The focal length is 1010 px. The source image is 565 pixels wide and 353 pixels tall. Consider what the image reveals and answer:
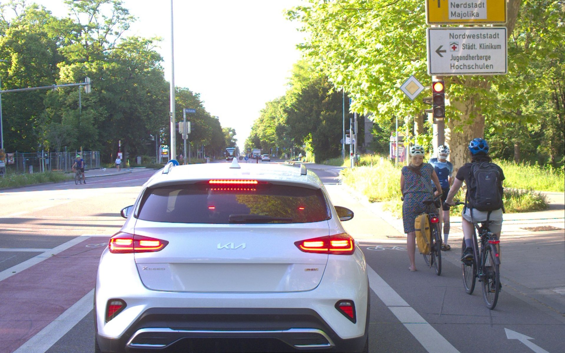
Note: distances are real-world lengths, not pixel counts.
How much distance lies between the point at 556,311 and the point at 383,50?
14606 mm

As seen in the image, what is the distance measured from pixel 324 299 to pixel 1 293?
6237 millimetres

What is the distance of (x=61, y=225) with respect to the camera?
21862 millimetres

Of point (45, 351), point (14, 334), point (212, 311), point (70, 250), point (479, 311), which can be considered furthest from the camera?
point (70, 250)

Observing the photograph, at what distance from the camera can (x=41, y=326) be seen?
9.17 metres

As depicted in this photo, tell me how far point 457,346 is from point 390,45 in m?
15.8

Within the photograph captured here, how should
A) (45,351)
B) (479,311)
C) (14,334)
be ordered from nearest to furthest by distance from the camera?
(45,351) → (14,334) → (479,311)

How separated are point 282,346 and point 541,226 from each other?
49.7 feet

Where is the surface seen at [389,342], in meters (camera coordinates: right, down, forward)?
(0.93, 1.43, 8.57)

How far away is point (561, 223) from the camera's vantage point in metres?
20.7

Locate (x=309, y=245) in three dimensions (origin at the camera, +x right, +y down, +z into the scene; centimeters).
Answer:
(18, 44, 622)

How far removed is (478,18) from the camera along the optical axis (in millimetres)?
22197

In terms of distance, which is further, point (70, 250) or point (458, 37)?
point (458, 37)

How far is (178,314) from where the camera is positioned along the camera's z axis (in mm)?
6160

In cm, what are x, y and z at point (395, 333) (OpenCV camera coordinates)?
(102, 142, 896)

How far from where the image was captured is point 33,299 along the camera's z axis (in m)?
10.9

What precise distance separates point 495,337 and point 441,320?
0.92 metres

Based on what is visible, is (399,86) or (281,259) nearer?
(281,259)

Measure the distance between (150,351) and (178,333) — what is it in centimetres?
21

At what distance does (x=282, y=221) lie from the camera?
20.3 feet

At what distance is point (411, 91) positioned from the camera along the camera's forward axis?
881 inches

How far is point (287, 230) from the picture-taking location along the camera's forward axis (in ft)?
20.4

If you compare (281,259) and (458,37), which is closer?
(281,259)
